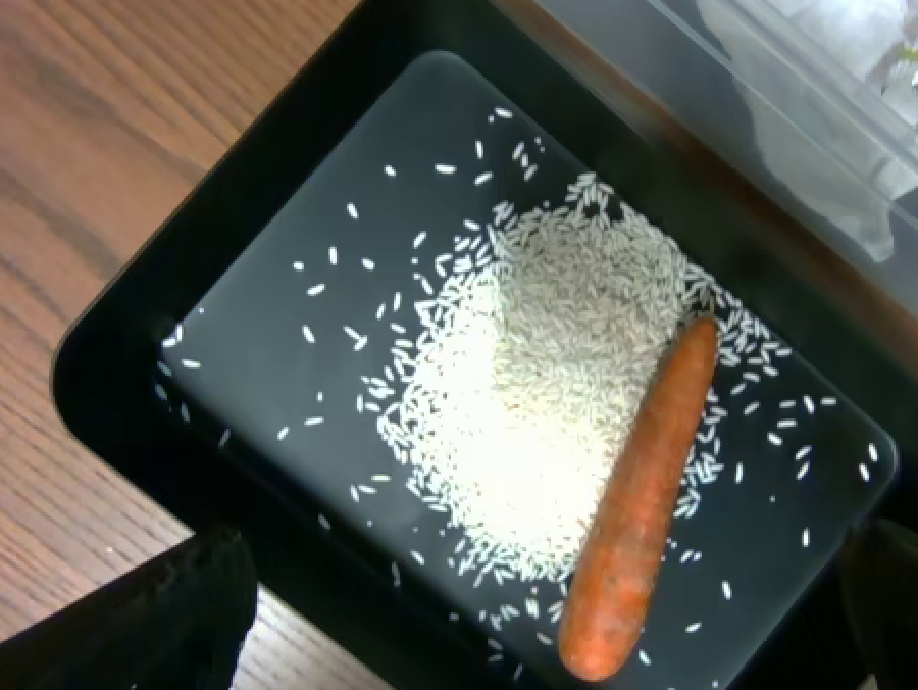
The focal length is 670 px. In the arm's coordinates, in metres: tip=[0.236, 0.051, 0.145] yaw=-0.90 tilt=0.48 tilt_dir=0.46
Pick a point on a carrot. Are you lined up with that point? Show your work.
Carrot: at (639, 505)
Where the gripper would land: (497, 418)
Gap right in the picture ≈ 0.049 m
Gap up in the picture ≈ -0.027 m
Picture right, in the arm's axes = (cos(yaw), sin(yaw)) = (cos(-0.90), sin(-0.90)) = (0.622, -0.783)
Picture up, in the arm's axes = (-sin(yaw), cos(yaw)) = (0.783, 0.622)
Move = gap right × picture right + gap up × picture up = 0.049 × (0.622, -0.783) + (-0.027) × (0.783, 0.622) = (0.009, -0.055) m
Target = tip + move = (0.236, 0.051) + (0.009, -0.055) = (0.245, -0.004) m
Length of the move = √(0.009² + (-0.055)²) = 0.056 m
Lined up (within 0.02 m)? 0.056 ≥ 0.02, so no
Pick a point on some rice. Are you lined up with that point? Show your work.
Rice: at (539, 397)
Where the gripper would land: (497, 418)
Gap right in the picture ≈ 0.017 m
Gap up in the picture ≈ 0.008 m
Picture right, in the arm's axes = (cos(yaw), sin(yaw)) = (cos(-0.90), sin(-0.90)) = (0.622, -0.783)
Picture up, in the arm's axes = (-sin(yaw), cos(yaw)) = (0.783, 0.622)
Move = gap right × picture right + gap up × picture up = 0.017 × (0.622, -0.783) + 0.008 × (0.783, 0.622) = (0.017, -0.008) m
Target = tip + move = (0.236, 0.051) + (0.017, -0.008) = (0.253, 0.043) m
Length of the move = √(0.017² + (-0.008)²) = 0.019 m
Lined up (within 0.02 m)? 0.019 < 0.02, so yes
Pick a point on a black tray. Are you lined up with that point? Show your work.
Black tray: at (129, 343)
Where the gripper would land: (497, 418)
Gap right in the picture ≈ -0.126 m
Gap up in the picture ≈ 0.027 m
Picture right, in the arm's axes = (cos(yaw), sin(yaw)) = (cos(-0.90), sin(-0.90)) = (0.622, -0.783)
Picture up, in the arm's axes = (-sin(yaw), cos(yaw)) = (0.783, 0.622)
Move = gap right × picture right + gap up × picture up = -0.126 × (0.622, -0.783) + 0.027 × (0.783, 0.622) = (-0.057, 0.115) m
Target = tip + move = (0.236, 0.051) + (-0.057, 0.115) = (0.179, 0.166) m
Length of the move = √((-0.057)² + 0.115²) = 0.128 m
Lined up (within 0.02 m)? 0.128 ≥ 0.02, so no
